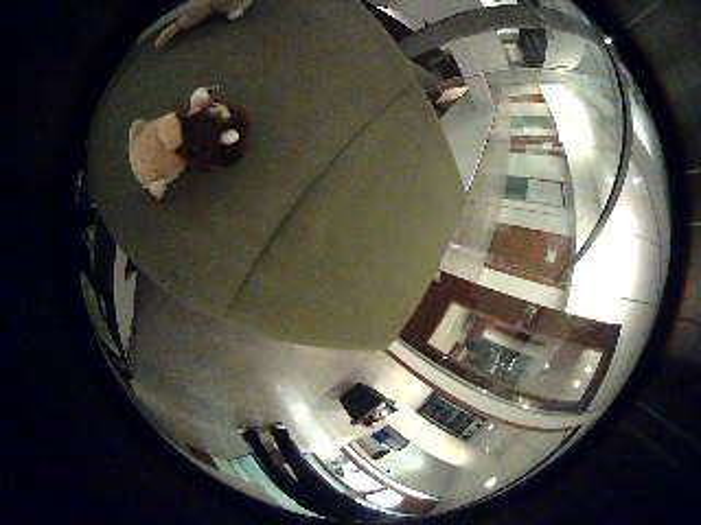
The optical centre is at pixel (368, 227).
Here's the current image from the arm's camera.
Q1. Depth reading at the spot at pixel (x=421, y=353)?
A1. 1.069 meters

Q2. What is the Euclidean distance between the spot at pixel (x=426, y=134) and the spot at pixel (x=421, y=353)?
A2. 1.488 meters

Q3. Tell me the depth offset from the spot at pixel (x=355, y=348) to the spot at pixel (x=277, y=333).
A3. -0.146 meters

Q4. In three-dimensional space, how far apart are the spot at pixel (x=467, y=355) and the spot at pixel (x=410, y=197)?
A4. 4.857 meters

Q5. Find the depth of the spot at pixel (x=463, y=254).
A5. 1.892 meters

